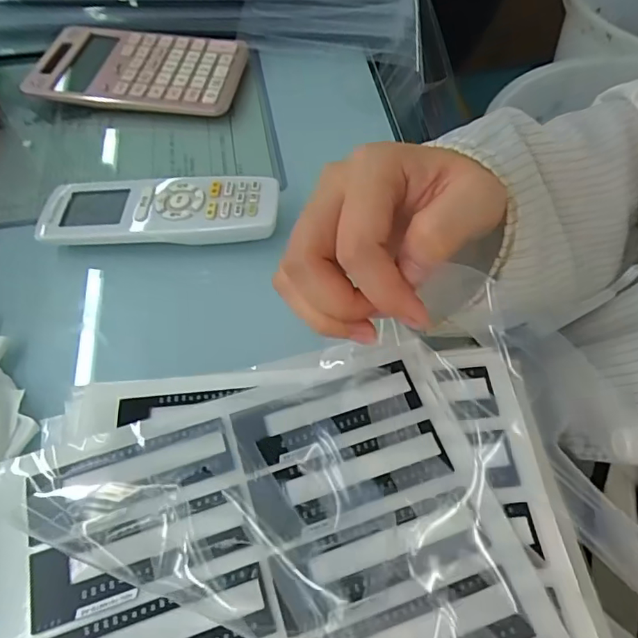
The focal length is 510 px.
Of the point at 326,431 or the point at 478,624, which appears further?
the point at 326,431

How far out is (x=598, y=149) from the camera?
279 mm

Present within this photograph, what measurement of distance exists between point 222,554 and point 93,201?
258 mm

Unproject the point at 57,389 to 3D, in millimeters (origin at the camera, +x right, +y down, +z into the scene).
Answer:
(-149, 40, 291)

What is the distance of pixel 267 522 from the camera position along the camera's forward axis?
0.702 ft

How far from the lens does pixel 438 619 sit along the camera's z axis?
19.3cm

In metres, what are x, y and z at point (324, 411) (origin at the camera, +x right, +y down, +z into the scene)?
(0.002, 0.043, 0.240)

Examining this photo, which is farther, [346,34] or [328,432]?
[346,34]

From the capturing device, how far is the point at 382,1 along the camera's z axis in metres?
0.48

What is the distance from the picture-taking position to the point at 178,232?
331 mm

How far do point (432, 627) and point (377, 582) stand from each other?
0.081 ft

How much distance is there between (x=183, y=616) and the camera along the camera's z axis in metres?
0.20

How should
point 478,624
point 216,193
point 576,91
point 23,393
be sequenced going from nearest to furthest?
point 478,624 → point 23,393 → point 216,193 → point 576,91

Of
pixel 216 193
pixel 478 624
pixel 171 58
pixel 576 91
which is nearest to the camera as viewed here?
pixel 478 624

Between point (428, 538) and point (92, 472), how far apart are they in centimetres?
14.7

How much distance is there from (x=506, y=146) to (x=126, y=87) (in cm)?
34.1

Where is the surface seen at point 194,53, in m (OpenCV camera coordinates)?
(-0.113, -0.242, 0.466)

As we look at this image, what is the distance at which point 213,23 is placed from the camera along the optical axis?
492 millimetres

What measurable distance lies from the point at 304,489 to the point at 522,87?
820 mm

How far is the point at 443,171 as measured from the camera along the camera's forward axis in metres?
0.21

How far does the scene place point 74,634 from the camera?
0.19 meters

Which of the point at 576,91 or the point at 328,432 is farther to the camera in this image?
the point at 576,91

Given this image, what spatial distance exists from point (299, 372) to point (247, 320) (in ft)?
0.33
